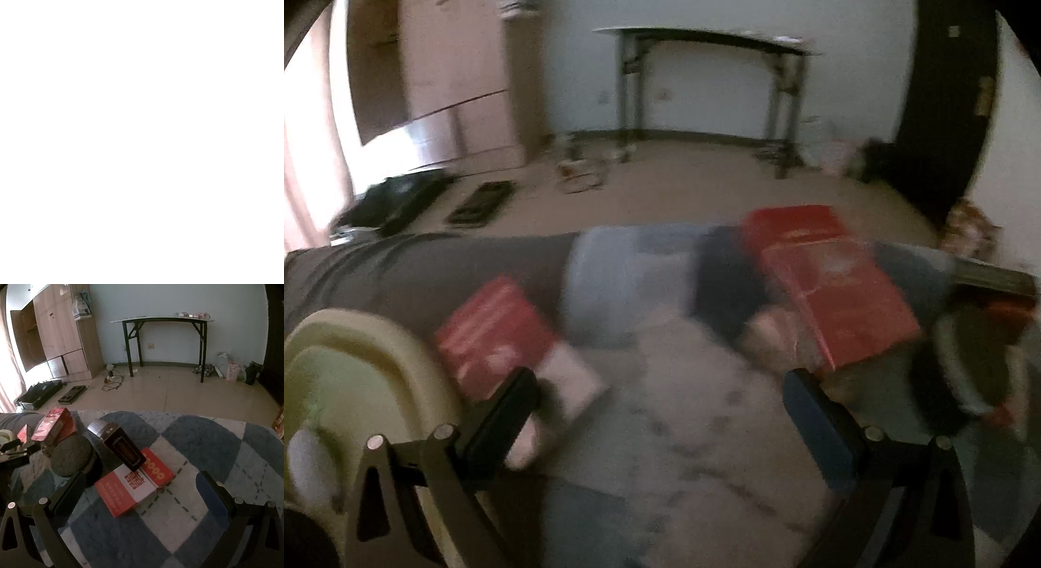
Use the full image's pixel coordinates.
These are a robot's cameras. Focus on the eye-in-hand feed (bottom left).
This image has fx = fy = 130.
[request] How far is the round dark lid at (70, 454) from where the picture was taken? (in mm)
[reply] 183 millimetres.
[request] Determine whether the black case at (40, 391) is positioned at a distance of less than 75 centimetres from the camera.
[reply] No.
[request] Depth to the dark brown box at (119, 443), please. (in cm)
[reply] 14.5 centimetres.
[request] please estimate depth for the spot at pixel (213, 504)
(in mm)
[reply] 70 millimetres.
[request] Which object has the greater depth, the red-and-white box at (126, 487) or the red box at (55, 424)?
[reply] The red box.
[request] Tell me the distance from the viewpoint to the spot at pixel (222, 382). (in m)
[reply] 1.433 metres.
